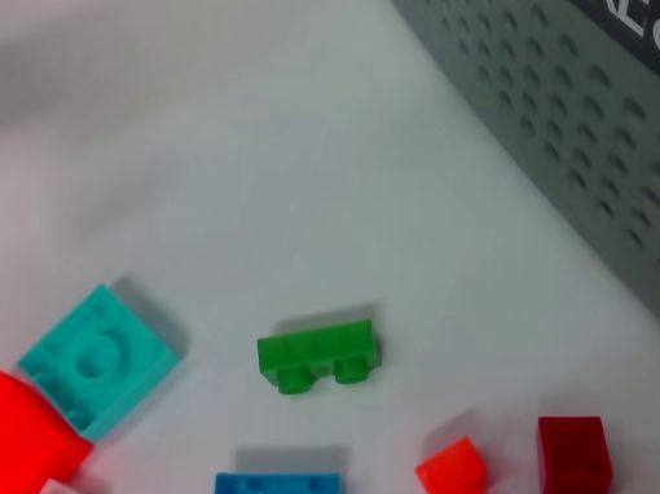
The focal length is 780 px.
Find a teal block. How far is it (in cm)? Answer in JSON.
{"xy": [101, 361], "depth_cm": 22.1}
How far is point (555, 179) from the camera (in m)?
0.22
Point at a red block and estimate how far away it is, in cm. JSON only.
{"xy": [29, 446], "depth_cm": 20.7}
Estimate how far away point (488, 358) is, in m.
0.22
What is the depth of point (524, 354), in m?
0.22
